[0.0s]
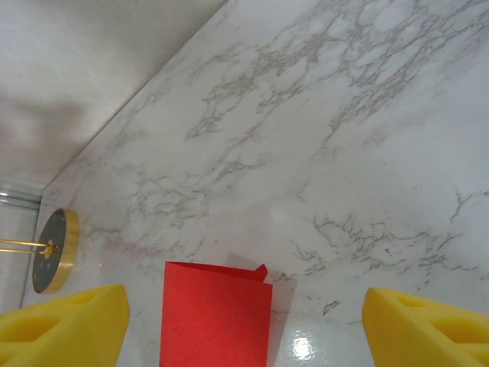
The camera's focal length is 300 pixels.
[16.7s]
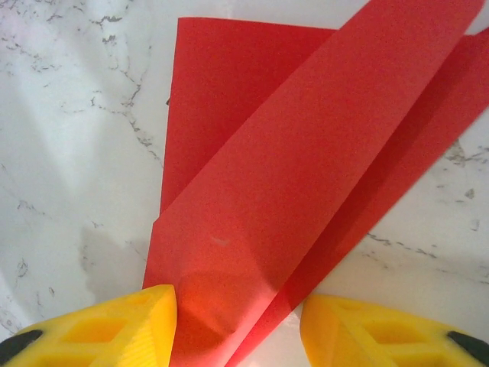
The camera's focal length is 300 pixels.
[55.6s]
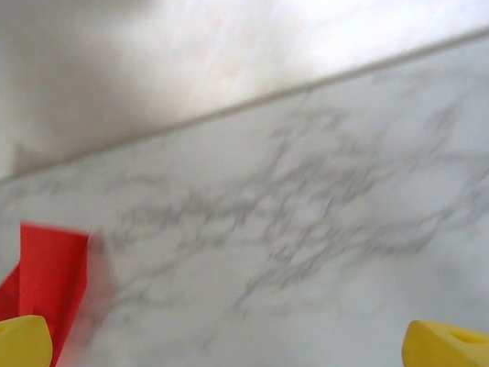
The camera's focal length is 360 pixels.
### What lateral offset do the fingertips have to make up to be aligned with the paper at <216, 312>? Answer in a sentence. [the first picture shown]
For the fingers to line up with the paper at <216, 312>, the hand should shift 0.022 metres to the left.

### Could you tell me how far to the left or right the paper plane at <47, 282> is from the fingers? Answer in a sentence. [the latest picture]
The lateral move that lines the hand up with the paper plane at <47, 282> is 0.175 metres to the left.

